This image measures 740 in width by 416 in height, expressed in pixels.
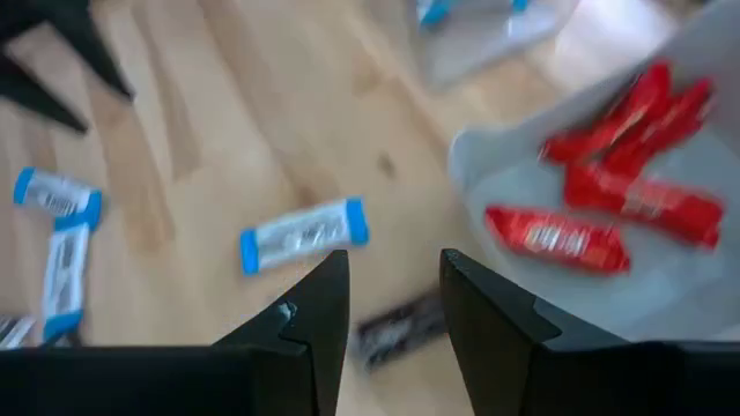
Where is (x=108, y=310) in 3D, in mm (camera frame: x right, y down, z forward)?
(-200, 80, 286)

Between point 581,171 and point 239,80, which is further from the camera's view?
point 239,80

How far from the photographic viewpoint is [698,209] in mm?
219

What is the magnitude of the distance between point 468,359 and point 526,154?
0.693 feet

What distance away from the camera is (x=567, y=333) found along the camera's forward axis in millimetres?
61

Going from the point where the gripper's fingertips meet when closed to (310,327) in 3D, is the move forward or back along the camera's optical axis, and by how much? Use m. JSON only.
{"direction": "back", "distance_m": 0.046}

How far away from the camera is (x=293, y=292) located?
7.7cm

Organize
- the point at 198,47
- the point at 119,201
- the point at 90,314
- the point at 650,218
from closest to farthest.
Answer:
the point at 650,218
the point at 90,314
the point at 119,201
the point at 198,47

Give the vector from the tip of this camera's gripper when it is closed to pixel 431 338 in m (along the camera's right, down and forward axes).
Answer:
(0.029, 0.064, 0.127)

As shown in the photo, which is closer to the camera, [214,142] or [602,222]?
[602,222]

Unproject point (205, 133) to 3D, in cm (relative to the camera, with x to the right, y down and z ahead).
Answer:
(-14.3, -6.4, 32.9)

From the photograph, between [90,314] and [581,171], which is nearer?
[581,171]

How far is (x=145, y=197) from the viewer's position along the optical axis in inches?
12.47

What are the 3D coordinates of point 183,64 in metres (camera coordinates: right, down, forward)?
(-0.179, -0.138, 0.362)

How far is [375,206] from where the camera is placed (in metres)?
0.280

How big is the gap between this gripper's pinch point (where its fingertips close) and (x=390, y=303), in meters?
0.152

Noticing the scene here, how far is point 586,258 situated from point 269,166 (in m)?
0.235

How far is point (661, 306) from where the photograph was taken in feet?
0.729

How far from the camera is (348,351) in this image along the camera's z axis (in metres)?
0.248

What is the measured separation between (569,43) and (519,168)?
12.2cm

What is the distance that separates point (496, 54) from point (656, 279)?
19.8cm

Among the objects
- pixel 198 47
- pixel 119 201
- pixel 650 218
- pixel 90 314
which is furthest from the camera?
pixel 198 47

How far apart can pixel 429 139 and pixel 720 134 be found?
0.191m

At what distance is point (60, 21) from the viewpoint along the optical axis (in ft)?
0.563

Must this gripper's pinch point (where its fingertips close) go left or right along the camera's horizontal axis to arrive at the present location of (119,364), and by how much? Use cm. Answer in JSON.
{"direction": "left", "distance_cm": 3.4}

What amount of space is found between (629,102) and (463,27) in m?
0.149

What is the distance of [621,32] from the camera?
29.5cm
